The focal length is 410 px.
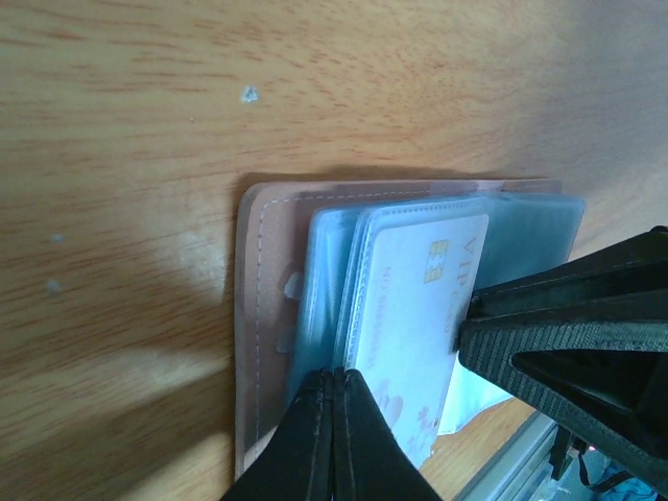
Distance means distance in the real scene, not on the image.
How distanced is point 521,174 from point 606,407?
0.277 feet

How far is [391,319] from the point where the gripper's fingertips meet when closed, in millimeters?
22

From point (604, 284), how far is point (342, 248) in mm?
98

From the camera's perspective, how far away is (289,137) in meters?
0.081

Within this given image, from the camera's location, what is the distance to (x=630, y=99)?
22.2 centimetres

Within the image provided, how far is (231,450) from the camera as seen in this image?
0.095 m

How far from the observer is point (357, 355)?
0.310ft

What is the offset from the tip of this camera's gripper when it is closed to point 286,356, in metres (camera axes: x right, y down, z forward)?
(-0.010, -0.010, -0.006)

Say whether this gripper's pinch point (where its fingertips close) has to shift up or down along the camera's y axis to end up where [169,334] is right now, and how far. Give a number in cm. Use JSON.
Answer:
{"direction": "up", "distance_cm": 1.8}

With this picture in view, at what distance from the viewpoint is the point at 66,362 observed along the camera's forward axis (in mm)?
65

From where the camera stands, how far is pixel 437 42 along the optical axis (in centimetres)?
10.2

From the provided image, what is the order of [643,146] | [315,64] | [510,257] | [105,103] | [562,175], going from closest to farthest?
[105,103] → [315,64] → [510,257] → [562,175] → [643,146]

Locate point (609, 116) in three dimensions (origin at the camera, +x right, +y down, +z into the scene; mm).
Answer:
(141, -67, 205)

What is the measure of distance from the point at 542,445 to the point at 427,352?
0.277 m

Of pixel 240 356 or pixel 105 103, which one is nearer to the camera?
pixel 105 103

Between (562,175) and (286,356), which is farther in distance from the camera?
(562,175)

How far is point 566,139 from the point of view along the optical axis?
6.94 inches

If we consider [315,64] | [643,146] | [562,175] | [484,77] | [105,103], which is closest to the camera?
[105,103]

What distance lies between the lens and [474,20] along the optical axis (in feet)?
0.359

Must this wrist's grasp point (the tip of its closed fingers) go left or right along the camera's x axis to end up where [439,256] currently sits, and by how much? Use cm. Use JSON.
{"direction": "right", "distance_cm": 2.8}

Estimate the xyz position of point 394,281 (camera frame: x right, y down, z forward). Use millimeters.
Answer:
(15, 8, 97)

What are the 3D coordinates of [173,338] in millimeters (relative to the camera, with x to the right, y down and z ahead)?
(-29, 17, 76)

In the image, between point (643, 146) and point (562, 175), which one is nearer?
point (562, 175)

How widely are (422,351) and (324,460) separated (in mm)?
60

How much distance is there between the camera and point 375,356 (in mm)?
100

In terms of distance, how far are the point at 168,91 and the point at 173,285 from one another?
33 millimetres
